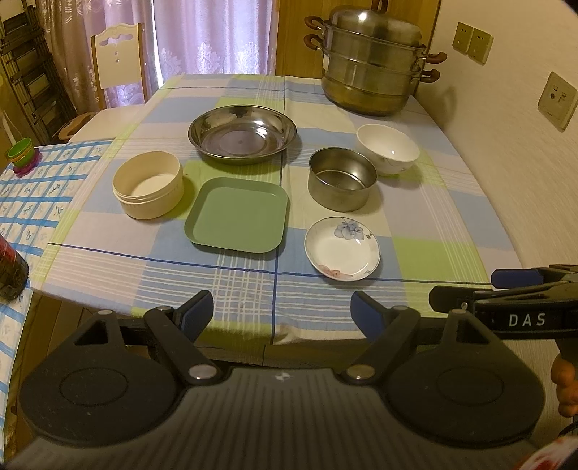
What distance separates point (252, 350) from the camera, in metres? 0.238 metres
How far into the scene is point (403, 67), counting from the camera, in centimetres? 38.3 centimetres
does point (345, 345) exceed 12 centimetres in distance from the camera yes
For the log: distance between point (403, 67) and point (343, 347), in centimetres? 63.5 centimetres
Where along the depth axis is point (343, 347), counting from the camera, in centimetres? 24.4 centimetres
